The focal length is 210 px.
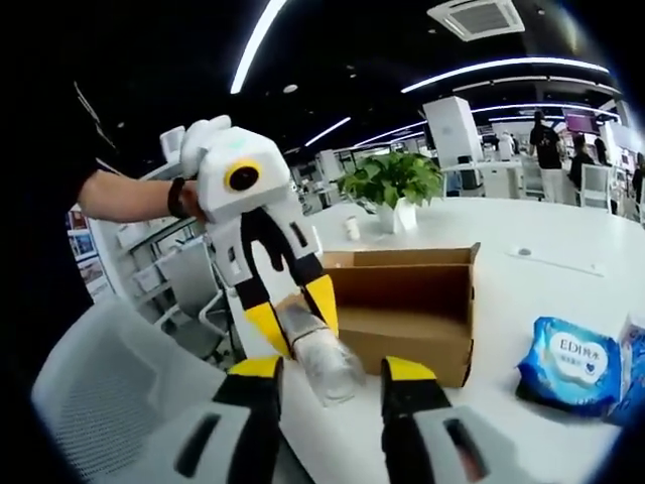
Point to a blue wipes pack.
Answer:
(569,358)

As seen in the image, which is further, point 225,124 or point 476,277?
point 476,277

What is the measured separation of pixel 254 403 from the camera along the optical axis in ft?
0.212

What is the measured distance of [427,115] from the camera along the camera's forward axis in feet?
13.401

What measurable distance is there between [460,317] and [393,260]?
22.9 centimetres

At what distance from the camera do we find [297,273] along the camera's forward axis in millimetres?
166

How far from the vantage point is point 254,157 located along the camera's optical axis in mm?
126

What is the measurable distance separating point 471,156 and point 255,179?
215.49 inches

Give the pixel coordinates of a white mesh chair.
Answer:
(111, 393)

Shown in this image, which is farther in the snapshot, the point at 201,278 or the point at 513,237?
the point at 201,278

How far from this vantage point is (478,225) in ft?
1.939

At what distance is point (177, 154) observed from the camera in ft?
5.300

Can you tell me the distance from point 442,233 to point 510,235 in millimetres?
231

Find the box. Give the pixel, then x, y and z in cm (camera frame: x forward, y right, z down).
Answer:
[403,303], at (36.2, 12.8, 7.7)

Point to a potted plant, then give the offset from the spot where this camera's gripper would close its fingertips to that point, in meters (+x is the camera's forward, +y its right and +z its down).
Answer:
(388,182), offset (0.504, 0.169, -0.305)

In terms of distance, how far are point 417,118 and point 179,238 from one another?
249.60 inches

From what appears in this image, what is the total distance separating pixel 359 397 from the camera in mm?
232

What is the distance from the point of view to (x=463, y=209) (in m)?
0.791

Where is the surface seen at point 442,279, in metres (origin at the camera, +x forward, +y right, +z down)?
(0.303, 0.175, 0.031)

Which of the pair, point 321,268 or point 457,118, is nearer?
point 321,268

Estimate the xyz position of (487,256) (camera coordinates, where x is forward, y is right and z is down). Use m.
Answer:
(0.417, 0.376, -0.008)
